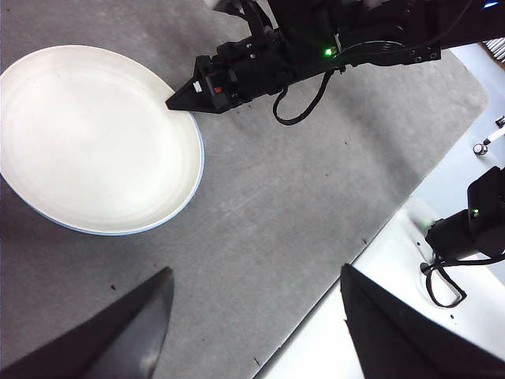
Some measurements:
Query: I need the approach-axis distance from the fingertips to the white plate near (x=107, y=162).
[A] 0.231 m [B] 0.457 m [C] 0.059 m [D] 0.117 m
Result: [A]
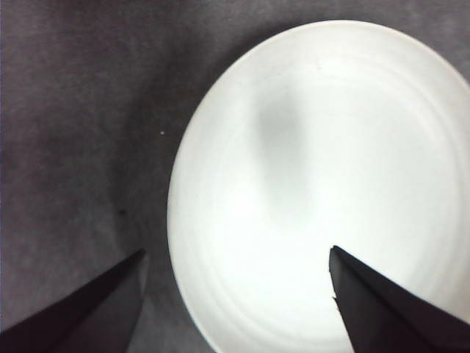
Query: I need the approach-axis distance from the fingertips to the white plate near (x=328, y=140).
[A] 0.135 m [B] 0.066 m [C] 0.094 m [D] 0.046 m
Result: [C]
